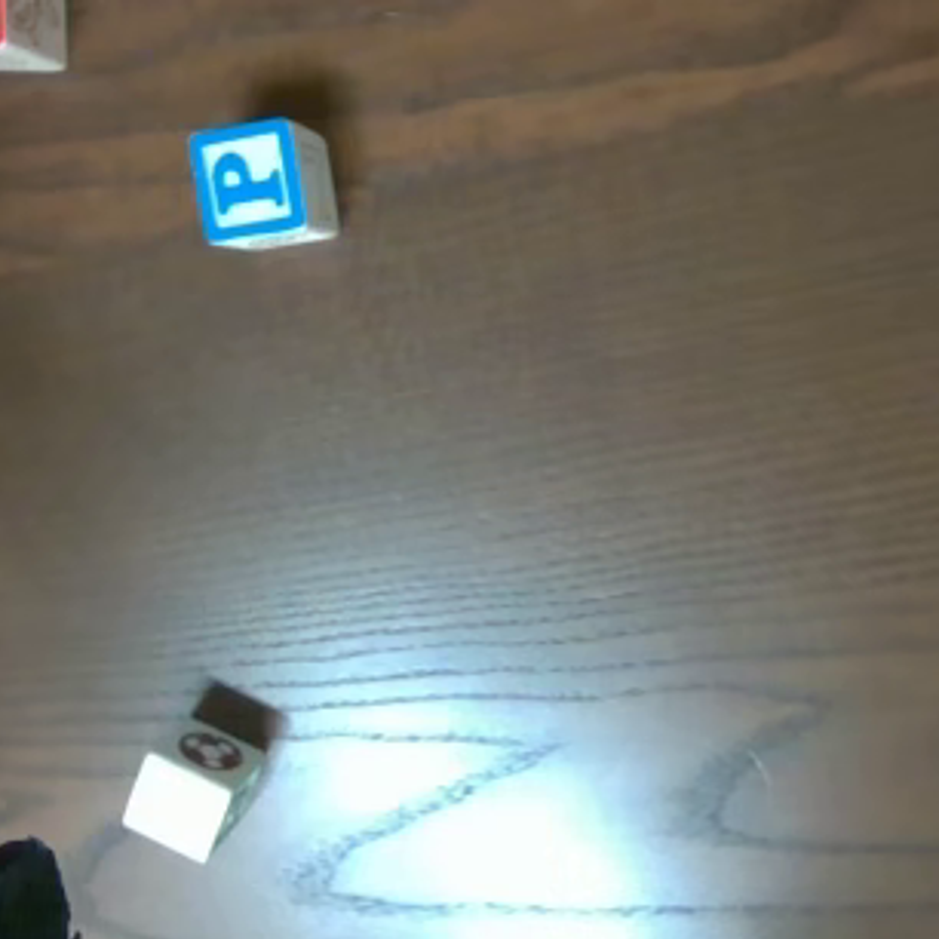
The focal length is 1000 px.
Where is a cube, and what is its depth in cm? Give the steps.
Position in the image: (262, 179)
Endpoints: (254, 125), (273, 246)
Size in pixels = √((273 − 254)² + (246 − 125)²) = 122 px
Actual size ≈ 3.2 cm
Depth = focal length × actual size / size in pixels = 1000 × 3.2 / 122 = 26.2 cm
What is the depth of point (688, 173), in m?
0.285
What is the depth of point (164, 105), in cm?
30.0
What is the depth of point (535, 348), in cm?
30.2
